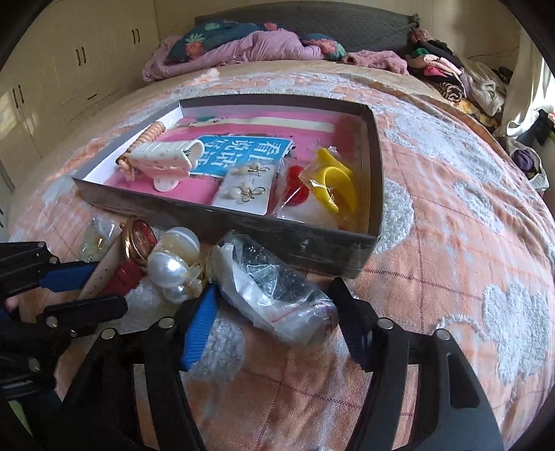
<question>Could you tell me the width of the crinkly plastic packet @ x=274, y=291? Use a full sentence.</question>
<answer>For the crinkly plastic packet @ x=274, y=291, the width is 3.3 centimeters.</answer>
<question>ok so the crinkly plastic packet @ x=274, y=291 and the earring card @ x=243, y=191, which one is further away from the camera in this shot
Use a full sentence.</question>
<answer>Of the crinkly plastic packet @ x=274, y=291 and the earring card @ x=243, y=191, the one farther from the camera is the earring card.</answer>
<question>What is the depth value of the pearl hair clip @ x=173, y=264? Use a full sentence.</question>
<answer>Relative to the camera, the pearl hair clip @ x=173, y=264 sits at a depth of 9.5 centimeters.</answer>
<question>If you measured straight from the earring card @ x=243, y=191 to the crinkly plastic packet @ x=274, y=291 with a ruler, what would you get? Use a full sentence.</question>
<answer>The distance of the earring card @ x=243, y=191 from the crinkly plastic packet @ x=274, y=291 is about 8.1 centimeters.</answer>
